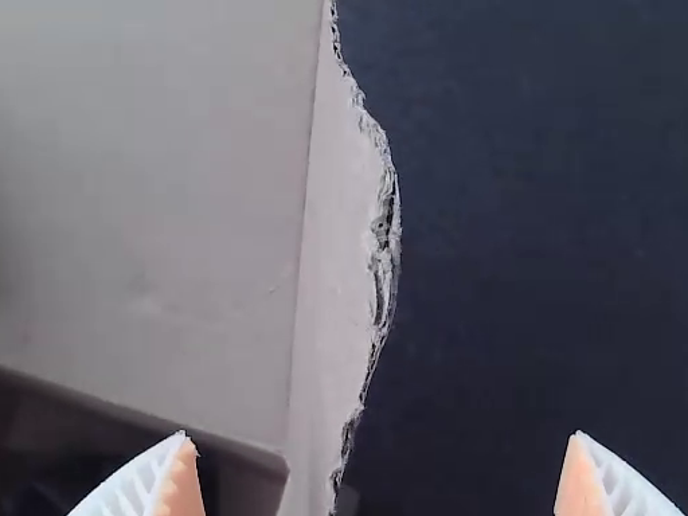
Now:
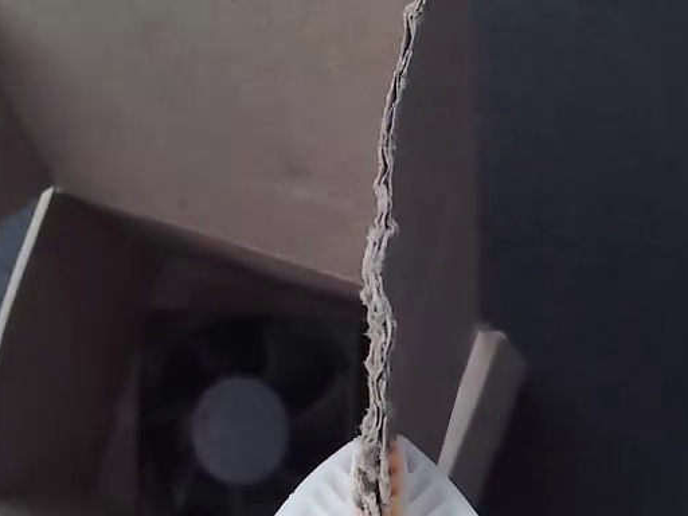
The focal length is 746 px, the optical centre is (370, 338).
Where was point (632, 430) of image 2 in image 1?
out of view
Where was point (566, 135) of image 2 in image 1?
[404, 269]
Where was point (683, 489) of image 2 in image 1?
out of view
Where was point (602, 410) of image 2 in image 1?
out of view
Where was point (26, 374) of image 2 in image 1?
out of view
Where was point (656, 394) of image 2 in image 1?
out of view
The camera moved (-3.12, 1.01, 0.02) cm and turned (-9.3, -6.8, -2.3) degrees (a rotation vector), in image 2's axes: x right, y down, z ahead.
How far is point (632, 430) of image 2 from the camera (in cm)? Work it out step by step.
Match in image 1: out of view, so can't triangulate
Depth: about 27.1 cm
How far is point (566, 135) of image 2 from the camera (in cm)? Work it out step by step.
Match in image 1: (404, 269)
Lens distortion: too large to triangulate
Depth: about 29.7 cm
